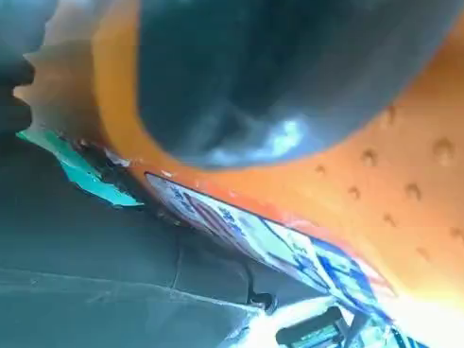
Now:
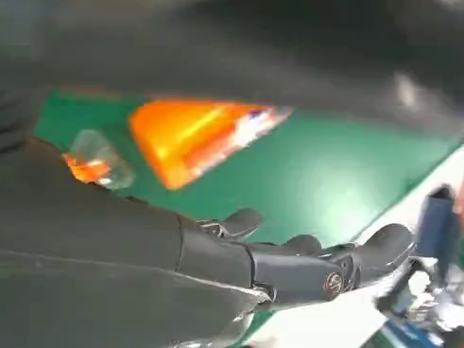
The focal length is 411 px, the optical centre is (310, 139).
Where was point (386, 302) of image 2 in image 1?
[287, 335]
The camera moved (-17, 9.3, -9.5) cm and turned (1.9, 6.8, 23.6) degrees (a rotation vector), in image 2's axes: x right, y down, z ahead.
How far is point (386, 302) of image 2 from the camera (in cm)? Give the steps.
Match in image 1: (287, 335)
Lens distortion: small
Corrected for the turn = (287, 335) rotated by (-1.9, -6.8, -23.6) degrees = (323, 355)
Parallax in x = 323 - 386 = -63 px
Pixels from centre = 323 - 310 = 13 px
Depth = (focal length · move right - pixels from centre · move ahead) / parallax = (411 · (-17) - 13 · (-9.5)) / (-63) = (-6987 - (-123.5)) / (-63) = -6863.5 / (-63) = 108.9 cm
